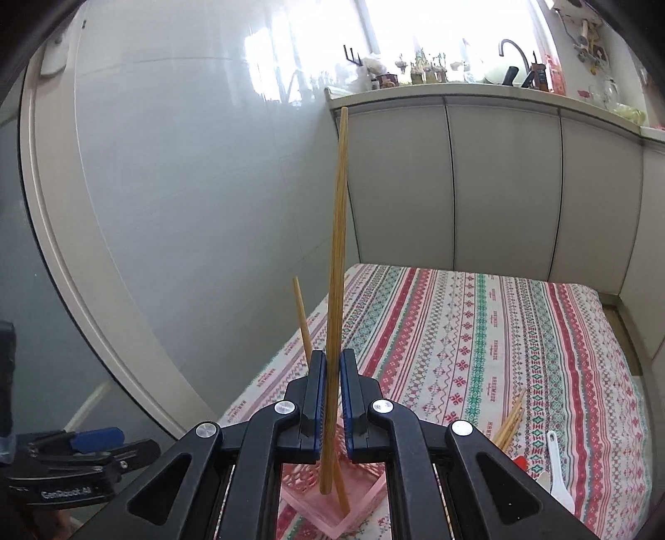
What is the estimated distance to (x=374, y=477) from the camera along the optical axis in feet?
0.692

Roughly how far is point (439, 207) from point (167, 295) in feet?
2.792

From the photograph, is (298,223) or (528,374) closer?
(528,374)

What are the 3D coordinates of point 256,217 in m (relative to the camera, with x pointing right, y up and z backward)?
(-0.184, 0.178, -0.573)

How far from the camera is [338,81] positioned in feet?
2.548

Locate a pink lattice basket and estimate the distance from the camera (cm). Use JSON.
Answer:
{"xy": [366, 497], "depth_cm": 12.5}

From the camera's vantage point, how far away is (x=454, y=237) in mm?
849

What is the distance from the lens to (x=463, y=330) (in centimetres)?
37.0

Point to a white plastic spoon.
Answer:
(556,470)

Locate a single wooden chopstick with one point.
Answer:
(338, 266)

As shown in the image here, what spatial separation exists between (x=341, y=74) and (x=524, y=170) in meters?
0.797

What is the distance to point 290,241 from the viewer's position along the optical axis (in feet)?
2.285

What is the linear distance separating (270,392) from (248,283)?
31.5cm

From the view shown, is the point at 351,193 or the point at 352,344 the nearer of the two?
the point at 352,344

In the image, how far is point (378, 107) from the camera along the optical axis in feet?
2.300

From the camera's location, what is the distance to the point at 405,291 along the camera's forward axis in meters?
0.483

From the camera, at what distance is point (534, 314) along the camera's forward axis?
0.350 m

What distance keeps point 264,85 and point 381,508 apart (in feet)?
2.764

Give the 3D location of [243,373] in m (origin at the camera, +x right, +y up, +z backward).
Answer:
(-0.225, -0.202, -0.587)

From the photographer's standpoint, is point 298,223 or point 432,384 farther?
point 298,223
